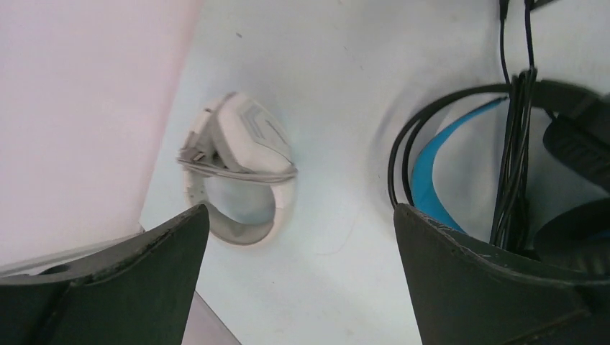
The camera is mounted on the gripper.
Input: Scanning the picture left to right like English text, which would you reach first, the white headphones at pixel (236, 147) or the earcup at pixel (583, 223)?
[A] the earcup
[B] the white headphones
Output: [B]
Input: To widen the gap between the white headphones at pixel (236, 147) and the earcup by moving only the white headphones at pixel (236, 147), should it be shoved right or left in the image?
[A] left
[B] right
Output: [A]
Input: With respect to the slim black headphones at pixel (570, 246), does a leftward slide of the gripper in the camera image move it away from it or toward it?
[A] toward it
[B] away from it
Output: [B]
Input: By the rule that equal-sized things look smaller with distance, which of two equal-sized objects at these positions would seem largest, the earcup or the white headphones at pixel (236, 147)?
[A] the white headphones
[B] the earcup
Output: [B]
